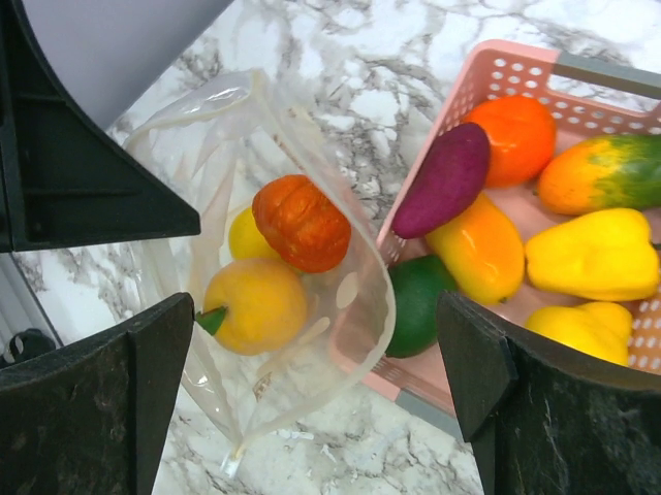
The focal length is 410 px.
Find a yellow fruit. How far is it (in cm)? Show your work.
Pixel: (255, 301)
Opposite edges: (219, 271), (291, 338)
Size in the image = √((291 - 219)² + (338 - 271)²) = 98 px
True size ≈ 7.5 cm
Distance = focal length × true size / size in the image = 410 × 7.5 / 98 = 31.4 cm
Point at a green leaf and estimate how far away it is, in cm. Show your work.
Pixel: (210, 320)
Opposite edges: (202, 327), (223, 306)
Size in the image = √((223 - 202)² + (327 - 306)²) = 30 px
True size ≈ 2.0 cm
Distance = focal length × true size / size in the image = 410 × 2.0 / 30 = 27.3 cm
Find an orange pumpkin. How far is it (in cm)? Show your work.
Pixel: (300, 222)
Opposite edges: (265, 185), (338, 264)
Size in the image = √((338 - 265)² + (264 - 185)²) = 108 px
True size ≈ 7.7 cm
Distance = focal length × true size / size in the image = 410 × 7.7 / 108 = 29.2 cm
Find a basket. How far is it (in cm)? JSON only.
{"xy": [501, 67], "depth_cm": 34.4}
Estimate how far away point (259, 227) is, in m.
0.297
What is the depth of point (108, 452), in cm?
9.0
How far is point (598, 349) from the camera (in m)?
0.275
